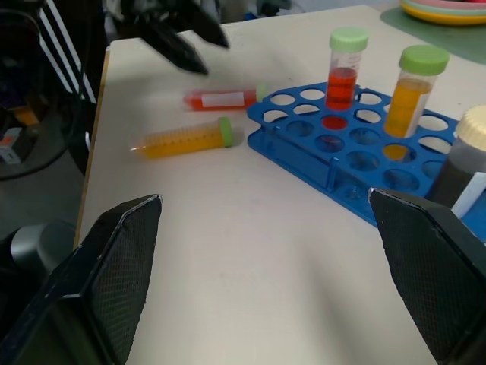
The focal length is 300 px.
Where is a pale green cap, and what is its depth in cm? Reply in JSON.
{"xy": [350, 39], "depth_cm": 27.1}
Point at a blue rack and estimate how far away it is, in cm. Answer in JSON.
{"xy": [331, 148], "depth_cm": 28.3}
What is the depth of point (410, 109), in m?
0.259
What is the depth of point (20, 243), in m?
0.370
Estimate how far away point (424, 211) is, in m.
0.074
